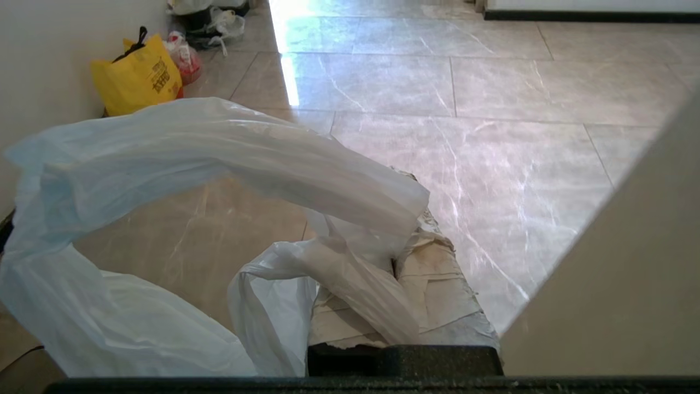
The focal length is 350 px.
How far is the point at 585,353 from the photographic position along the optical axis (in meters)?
0.278

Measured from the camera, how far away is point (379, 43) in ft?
5.145

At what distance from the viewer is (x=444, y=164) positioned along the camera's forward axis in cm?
105.3

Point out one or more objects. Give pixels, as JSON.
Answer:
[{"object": "trash bag", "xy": [181, 181]}]

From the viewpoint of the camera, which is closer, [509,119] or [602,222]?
[602,222]

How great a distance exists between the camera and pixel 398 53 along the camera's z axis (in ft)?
4.927

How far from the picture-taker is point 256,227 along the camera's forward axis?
925 millimetres

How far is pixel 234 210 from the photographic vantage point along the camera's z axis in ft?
3.167

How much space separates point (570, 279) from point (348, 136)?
90.5 centimetres

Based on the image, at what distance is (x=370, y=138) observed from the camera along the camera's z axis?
1142 millimetres

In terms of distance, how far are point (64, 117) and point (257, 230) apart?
726mm

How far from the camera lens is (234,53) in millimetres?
1562

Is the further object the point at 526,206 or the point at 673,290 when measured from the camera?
the point at 526,206

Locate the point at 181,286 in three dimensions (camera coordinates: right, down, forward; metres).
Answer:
(-0.393, 0.205, 0.818)

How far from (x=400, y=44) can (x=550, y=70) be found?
24.59 inches

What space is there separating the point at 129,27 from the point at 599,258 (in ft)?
5.229

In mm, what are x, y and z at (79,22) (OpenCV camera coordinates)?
(-849, -548, 1094)

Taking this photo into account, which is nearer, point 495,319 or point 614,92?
point 495,319
